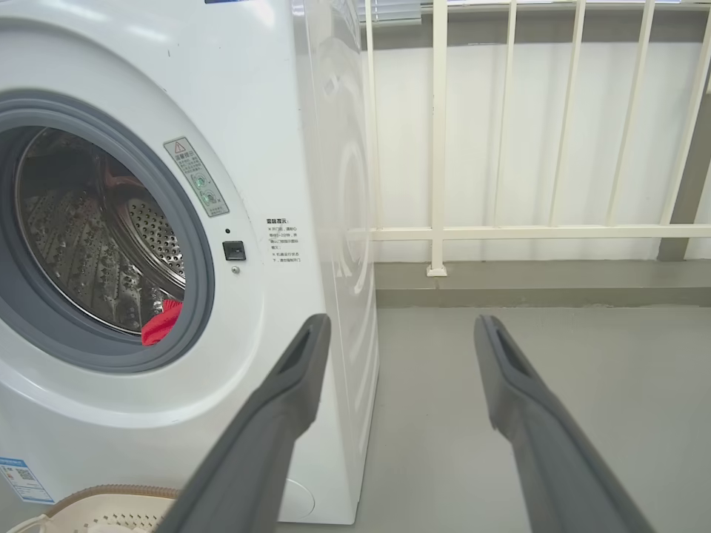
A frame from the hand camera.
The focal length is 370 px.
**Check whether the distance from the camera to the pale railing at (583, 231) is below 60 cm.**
no

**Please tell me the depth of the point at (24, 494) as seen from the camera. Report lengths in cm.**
About 61.7 cm.

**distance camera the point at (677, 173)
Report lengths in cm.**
About 110.1 cm.

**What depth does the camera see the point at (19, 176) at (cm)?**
The depth is 51.2 cm.

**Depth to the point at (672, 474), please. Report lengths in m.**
Roughly 0.559 m from the viewpoint.

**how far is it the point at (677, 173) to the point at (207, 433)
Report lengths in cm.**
I'd say 149.3 cm.

